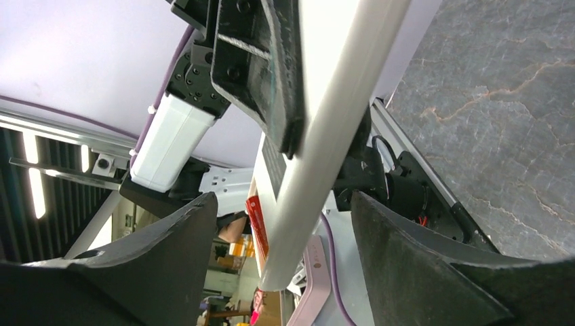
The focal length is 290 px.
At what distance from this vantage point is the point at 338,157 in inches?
3.53

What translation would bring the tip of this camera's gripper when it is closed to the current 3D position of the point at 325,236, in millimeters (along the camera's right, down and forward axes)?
(103, 170, 610)

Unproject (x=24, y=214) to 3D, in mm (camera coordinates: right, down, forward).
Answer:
(-2600, 512, 2888)

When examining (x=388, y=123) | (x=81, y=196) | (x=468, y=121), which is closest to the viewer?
(x=468, y=121)

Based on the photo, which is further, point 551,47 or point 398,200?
point 398,200

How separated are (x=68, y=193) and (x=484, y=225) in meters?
4.271

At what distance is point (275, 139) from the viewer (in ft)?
0.301

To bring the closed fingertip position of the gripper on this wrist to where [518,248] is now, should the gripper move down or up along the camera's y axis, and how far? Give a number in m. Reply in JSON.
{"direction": "down", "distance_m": 0.066}

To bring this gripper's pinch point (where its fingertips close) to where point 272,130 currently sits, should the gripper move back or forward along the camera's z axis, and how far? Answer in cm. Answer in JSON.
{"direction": "back", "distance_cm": 5.6}

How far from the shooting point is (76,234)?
3.913 meters

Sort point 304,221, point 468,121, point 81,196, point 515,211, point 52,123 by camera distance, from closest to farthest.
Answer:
point 304,221 < point 515,211 < point 468,121 < point 52,123 < point 81,196

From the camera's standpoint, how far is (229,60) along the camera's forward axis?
0.463 feet

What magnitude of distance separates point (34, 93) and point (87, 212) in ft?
13.596

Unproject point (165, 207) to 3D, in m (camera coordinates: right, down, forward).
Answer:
(-0.163, 0.060, 0.397)

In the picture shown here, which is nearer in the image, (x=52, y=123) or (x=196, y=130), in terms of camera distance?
(x=196, y=130)

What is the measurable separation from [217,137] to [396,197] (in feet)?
1.506

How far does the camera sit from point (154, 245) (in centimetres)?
8.0

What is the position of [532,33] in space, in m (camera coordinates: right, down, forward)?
(0.279, -0.147, 0.329)

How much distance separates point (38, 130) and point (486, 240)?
0.885m

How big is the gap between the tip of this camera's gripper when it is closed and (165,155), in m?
0.236

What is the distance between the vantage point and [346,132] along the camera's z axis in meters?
0.084

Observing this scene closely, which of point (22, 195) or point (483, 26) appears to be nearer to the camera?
point (483, 26)

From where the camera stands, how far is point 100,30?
22.58 inches

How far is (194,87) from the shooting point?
253mm

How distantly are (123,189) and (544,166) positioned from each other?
0.473 meters

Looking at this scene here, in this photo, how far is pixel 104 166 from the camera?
0.697 metres
